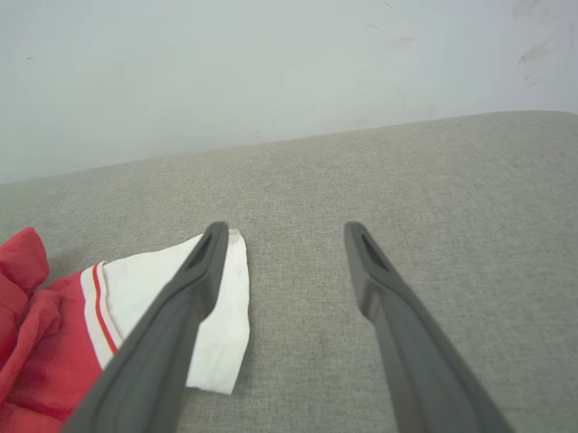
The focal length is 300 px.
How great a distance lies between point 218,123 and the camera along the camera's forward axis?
1.843 ft

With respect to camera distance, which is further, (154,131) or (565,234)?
(154,131)

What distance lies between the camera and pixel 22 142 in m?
0.607

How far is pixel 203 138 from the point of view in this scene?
58.3cm

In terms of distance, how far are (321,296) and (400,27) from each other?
45.4cm

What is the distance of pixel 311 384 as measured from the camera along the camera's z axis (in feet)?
0.532

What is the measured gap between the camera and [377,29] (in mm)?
452

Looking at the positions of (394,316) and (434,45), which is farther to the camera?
(434,45)

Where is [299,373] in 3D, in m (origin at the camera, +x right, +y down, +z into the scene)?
(0.006, 0.089, 0.167)

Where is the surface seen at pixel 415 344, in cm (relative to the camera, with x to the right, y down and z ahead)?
(2.9, 3.0, 6.8)

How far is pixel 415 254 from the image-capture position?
214 millimetres

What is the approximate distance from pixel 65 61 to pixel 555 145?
2.397 ft

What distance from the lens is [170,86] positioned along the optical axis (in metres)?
0.520

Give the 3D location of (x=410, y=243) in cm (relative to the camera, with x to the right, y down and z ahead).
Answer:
(9.1, 2.0, 22.2)

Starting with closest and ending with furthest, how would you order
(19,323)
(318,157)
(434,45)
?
1. (19,323)
2. (318,157)
3. (434,45)

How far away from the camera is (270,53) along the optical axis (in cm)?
48.2

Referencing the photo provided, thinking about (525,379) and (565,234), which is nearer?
(525,379)

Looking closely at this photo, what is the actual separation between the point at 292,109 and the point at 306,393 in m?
0.479

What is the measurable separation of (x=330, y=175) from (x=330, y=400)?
0.206m

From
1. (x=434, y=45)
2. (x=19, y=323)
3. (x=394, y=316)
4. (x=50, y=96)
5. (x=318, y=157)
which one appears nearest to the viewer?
(x=394, y=316)

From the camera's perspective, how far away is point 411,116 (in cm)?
53.5

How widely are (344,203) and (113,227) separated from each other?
23.4cm

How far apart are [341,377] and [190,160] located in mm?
337
